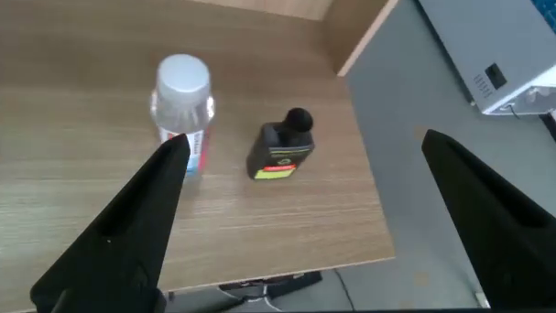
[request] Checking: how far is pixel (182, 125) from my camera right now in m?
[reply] approximately 0.217 meters
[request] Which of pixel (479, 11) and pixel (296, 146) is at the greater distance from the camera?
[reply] pixel (479, 11)
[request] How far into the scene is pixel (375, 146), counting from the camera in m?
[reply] approximately 1.532 meters
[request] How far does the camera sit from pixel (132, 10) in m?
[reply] approximately 0.443 meters
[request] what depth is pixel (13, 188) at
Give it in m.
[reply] approximately 0.315 meters
